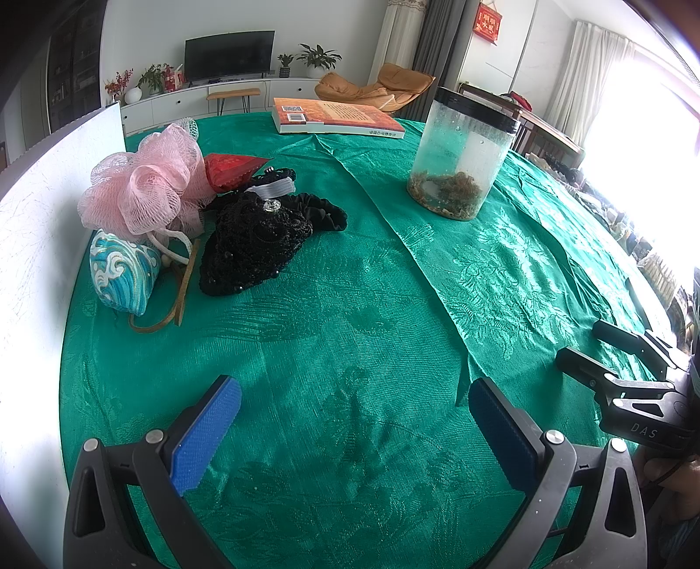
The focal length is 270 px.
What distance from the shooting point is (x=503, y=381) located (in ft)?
0.441

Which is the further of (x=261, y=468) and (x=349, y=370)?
(x=349, y=370)

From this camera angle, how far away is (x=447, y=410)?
12.0 cm

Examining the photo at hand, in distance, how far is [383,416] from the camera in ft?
0.374

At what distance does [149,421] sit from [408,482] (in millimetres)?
119

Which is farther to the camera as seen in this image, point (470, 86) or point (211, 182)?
point (470, 86)

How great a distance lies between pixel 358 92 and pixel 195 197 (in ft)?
6.723

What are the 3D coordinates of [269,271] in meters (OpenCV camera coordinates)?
(-0.046, -0.016, 0.141)

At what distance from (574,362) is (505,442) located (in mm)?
114

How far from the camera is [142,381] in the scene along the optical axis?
3.85 inches

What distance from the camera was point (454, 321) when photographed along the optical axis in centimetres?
15.7

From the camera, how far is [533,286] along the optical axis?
0.198 meters

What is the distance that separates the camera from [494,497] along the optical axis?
0.299 feet

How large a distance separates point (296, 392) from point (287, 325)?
37mm

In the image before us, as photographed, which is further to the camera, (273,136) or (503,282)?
(273,136)

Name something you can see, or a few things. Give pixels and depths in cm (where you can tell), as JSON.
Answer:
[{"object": "green tablecloth", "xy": [350, 314], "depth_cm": 14.7}, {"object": "clear jar", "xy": [461, 152]}, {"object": "book", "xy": [337, 116], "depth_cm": 34.8}, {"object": "blue wave-patterned pouch", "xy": [120, 271]}, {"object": "red pouch", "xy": [230, 171], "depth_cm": 14.8}, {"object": "black scrunchie", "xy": [321, 210], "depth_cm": 17.3}]

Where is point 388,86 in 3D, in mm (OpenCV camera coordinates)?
(292, -1821, 1744)

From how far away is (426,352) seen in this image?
0.140m
